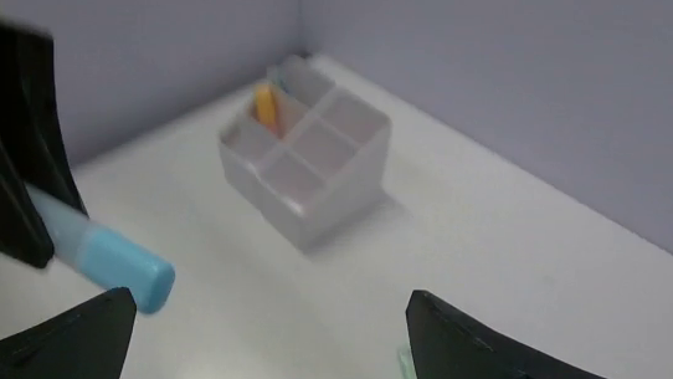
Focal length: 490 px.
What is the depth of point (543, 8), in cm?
55.9
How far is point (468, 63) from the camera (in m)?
0.680
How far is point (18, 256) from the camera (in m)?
0.210
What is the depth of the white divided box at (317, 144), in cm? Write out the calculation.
True span ≈ 19.1 cm
Edge pixels: (259, 211), (359, 98)
Span in the image = sqrt((359 - 259)^2 + (211 - 98)^2) = 151 px
Depth = focal length * true span / span in the image = 490 * 19.1 / 151 = 62.0 cm
